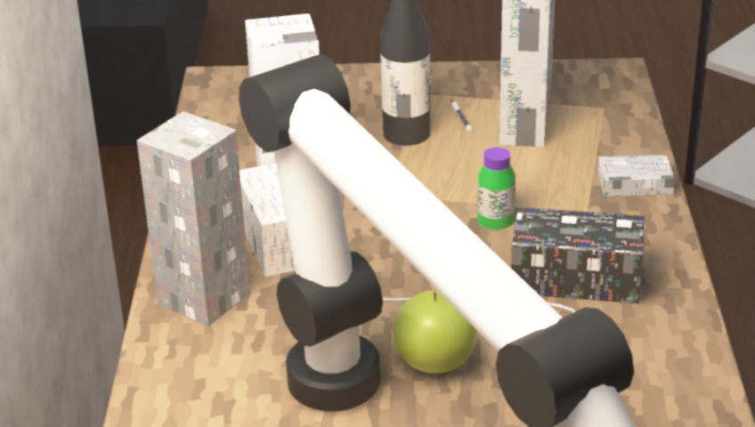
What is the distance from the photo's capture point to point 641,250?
1585 mm

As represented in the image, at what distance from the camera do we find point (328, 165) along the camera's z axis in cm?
131.0

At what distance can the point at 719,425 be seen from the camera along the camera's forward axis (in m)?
1.45

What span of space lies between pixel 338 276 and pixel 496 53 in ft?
7.44

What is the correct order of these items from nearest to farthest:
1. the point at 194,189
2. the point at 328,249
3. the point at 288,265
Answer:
the point at 328,249
the point at 194,189
the point at 288,265

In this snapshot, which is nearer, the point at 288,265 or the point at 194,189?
the point at 194,189

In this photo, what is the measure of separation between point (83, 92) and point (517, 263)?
29.56 inches

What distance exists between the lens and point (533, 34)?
5.925 feet

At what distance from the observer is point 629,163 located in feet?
5.93

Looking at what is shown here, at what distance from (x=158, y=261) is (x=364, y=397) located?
275 mm

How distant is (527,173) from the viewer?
1.84m

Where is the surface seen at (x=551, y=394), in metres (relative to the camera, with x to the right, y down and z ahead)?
(0.125, 0.130, 1.101)

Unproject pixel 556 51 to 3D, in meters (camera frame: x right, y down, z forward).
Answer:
(0.422, -0.384, 3.634)

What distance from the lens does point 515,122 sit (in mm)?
1874

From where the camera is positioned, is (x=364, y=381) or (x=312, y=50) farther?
(x=312, y=50)

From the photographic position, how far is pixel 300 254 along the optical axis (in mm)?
1421

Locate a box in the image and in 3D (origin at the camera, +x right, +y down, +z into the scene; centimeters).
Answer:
(636, 175), at (30.0, -4.4, 178.5)

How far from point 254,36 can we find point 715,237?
1.52 metres
